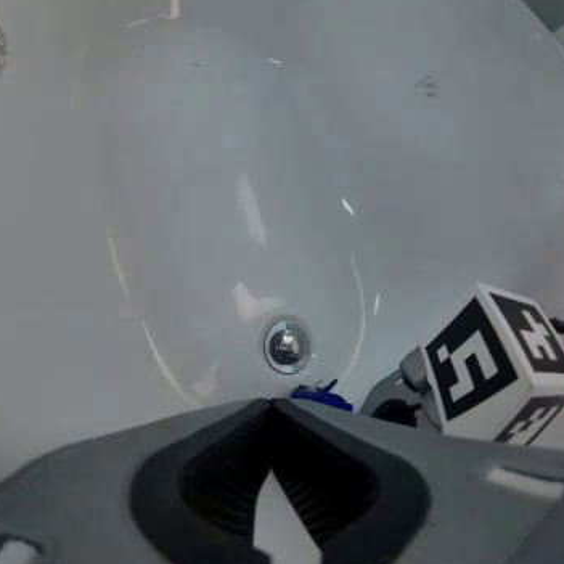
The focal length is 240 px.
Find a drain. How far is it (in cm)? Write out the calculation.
Pixel: (290, 351)
Edges: (286, 320), (286, 373)
Apparent span = 373 - 320 = 53 px
Real span: about 7.3 cm
Distance = focal length * real span / apparent span = 240 * 7.3 / 53 = 33.1 cm
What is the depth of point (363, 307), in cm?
36.7
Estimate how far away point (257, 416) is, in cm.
9.1
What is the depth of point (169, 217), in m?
0.30
